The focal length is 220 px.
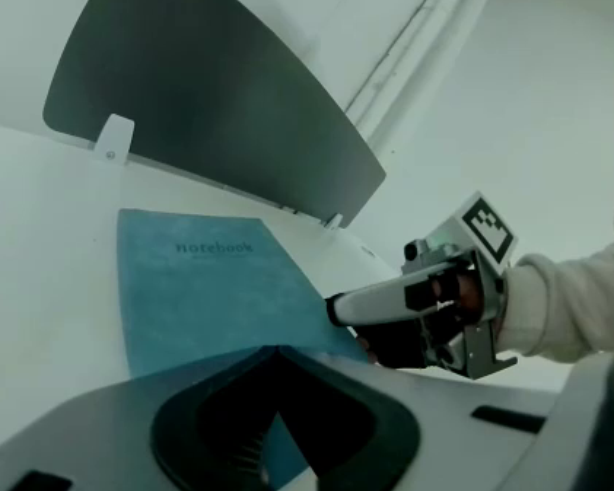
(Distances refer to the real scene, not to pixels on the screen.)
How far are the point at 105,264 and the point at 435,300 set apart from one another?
0.250m

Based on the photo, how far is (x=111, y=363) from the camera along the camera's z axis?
79 mm

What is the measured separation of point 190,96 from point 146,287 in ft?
0.835

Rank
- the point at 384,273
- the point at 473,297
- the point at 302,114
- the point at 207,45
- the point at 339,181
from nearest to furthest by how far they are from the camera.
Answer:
the point at 473,297, the point at 207,45, the point at 302,114, the point at 339,181, the point at 384,273

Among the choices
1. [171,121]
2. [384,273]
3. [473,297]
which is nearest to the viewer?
[473,297]

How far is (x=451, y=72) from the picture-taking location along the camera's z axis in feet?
2.335

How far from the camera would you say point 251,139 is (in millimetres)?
333

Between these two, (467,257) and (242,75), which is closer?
(467,257)

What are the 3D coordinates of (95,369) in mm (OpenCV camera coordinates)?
(-101, 63, 70)

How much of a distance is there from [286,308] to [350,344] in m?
0.060

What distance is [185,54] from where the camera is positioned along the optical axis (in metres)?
0.187

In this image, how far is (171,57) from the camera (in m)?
0.179

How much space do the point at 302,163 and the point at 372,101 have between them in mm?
322

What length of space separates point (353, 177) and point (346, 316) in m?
0.516

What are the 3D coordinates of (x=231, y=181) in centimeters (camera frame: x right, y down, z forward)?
(-13.3, -11.5, 36.5)

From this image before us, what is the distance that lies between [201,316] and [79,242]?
0.109 metres

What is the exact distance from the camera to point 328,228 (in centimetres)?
68.6

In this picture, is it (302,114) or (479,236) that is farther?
(302,114)

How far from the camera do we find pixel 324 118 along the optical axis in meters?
0.400

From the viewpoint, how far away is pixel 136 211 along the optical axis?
15.5cm

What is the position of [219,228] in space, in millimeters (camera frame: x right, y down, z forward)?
(-83, -17, 199)

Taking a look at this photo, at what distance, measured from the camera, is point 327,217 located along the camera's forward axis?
2.213 ft
